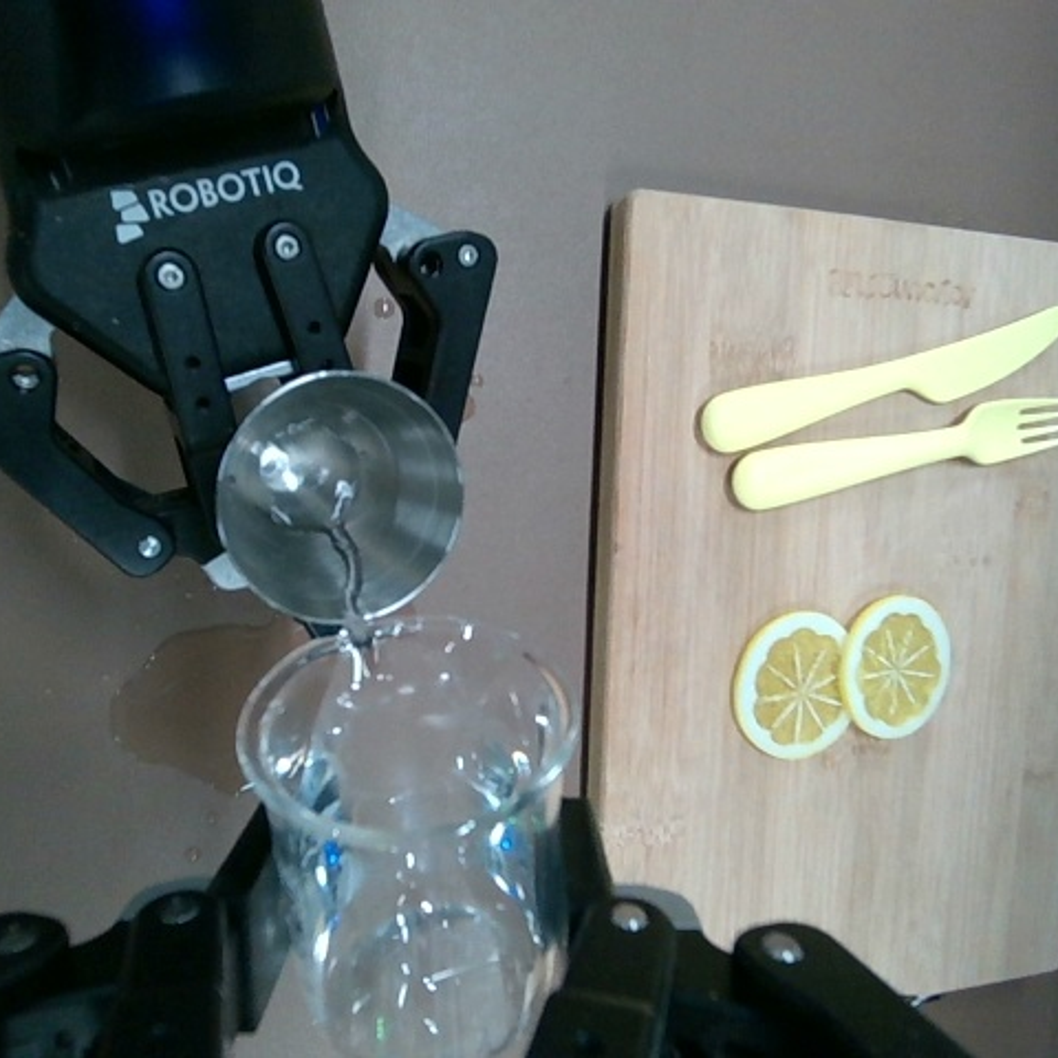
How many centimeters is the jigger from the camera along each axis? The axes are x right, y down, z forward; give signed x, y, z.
(-2.7, -1.1, 15.1)
